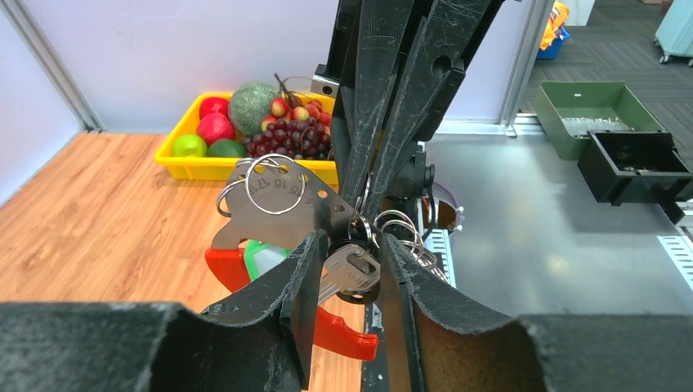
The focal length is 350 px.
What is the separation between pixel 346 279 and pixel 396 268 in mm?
51

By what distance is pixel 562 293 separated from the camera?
1.660 ft

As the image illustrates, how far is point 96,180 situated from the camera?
71.3 centimetres

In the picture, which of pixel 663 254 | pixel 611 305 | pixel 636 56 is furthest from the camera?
pixel 636 56

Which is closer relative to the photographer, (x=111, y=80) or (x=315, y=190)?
(x=315, y=190)

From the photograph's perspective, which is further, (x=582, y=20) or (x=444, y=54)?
(x=582, y=20)

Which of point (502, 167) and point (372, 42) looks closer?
point (372, 42)

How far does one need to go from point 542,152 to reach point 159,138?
848 millimetres

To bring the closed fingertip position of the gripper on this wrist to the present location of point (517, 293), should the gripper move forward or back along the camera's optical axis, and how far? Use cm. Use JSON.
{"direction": "forward", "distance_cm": 35.8}

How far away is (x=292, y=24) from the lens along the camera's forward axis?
708 millimetres

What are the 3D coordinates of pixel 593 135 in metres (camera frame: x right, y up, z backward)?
(0.435, 0.115, -0.632)

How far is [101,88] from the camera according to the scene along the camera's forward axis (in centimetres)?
83.1

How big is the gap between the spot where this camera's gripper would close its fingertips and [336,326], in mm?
53

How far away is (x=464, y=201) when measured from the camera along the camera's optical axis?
0.64 meters

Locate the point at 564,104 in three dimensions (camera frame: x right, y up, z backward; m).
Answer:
(0.495, 0.224, -0.821)

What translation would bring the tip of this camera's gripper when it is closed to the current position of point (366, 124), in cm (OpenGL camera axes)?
(0.7, 5.0, -0.3)

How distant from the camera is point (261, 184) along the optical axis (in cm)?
13.7

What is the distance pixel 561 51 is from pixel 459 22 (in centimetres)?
355.9

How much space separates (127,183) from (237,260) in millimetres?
684

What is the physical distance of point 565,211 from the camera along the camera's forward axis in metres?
0.62

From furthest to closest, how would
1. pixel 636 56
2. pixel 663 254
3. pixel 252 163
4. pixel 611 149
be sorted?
pixel 636 56 > pixel 611 149 > pixel 663 254 > pixel 252 163

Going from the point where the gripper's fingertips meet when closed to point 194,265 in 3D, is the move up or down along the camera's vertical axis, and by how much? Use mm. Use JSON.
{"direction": "down", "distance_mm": 87}

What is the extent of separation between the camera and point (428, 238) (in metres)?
0.58

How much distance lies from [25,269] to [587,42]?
12.979 ft

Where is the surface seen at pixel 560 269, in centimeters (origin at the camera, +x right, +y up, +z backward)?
(31.6, -10.6, -53.4)

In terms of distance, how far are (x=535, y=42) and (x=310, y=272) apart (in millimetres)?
747

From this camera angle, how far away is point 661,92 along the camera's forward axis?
2479mm
